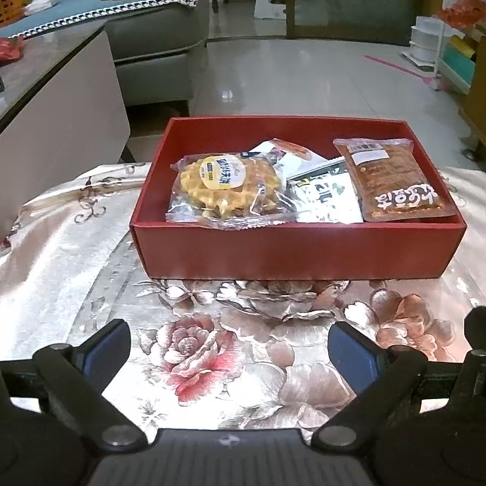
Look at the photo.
(1) Given that the red box located at (x=402, y=248) won't move, must the bread packet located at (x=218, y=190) go left or right to reach it?
Solution: right
(2) Is the bread packet too wide to fit between gripper fingers that open to 23 centimeters? True or false?
Solution: false
